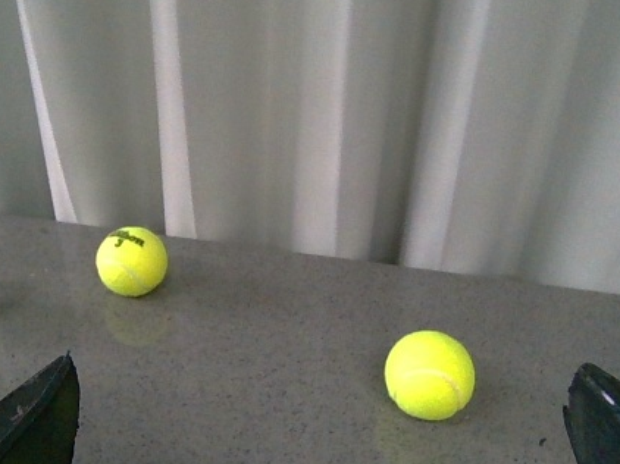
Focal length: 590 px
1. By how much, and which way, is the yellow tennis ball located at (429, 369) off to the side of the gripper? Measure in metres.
My estimate is 0.112 metres right.
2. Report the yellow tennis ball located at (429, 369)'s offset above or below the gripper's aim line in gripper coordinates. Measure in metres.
It's 0.224 metres down.
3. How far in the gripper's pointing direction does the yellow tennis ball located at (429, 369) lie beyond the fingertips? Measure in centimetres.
It's 25.0 centimetres.
